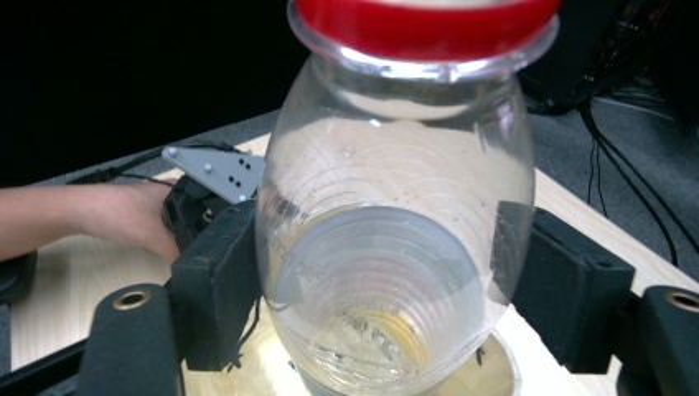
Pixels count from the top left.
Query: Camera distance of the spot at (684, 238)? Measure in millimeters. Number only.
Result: 1166
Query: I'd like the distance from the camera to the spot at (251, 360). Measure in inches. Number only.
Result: 12.2
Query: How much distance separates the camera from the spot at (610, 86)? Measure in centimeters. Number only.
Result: 165.7
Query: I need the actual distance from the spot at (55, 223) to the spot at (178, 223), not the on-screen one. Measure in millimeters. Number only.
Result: 104
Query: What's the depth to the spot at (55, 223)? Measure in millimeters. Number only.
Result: 303
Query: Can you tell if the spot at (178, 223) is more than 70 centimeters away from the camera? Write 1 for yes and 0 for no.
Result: 0
